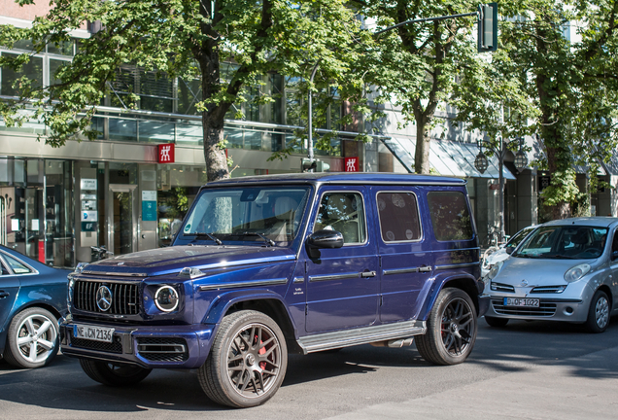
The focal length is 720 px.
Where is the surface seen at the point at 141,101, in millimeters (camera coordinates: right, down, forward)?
(-5140, -3322, 22172)

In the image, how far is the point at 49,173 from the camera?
20609 millimetres

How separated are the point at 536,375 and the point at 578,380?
42 centimetres

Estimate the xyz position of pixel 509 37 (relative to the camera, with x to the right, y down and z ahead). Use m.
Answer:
(6.64, -5.71, 23.94)

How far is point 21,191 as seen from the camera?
20.0 metres

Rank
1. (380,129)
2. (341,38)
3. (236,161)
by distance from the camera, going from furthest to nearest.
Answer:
1. (380,129)
2. (236,161)
3. (341,38)

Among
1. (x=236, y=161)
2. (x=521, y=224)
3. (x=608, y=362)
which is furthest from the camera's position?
(x=521, y=224)

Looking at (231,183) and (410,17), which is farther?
(410,17)

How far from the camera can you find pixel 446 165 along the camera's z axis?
30938 mm

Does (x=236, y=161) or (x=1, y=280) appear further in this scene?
(x=236, y=161)

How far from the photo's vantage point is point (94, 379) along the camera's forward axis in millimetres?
6938

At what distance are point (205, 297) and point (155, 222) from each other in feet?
57.5

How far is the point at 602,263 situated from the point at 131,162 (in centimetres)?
1517

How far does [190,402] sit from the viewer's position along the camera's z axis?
637 centimetres

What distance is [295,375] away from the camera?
7605 mm

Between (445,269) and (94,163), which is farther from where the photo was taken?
(94,163)

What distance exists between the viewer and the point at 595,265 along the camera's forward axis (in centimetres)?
1074

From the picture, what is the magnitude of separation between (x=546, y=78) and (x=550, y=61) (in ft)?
2.14

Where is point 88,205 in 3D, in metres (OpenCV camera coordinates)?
(-6.54, -0.13, 21.48)

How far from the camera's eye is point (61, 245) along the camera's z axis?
20891 millimetres

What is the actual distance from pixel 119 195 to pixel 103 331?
54.9ft

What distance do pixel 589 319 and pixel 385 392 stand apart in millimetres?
4986

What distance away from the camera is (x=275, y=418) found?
5.71 metres
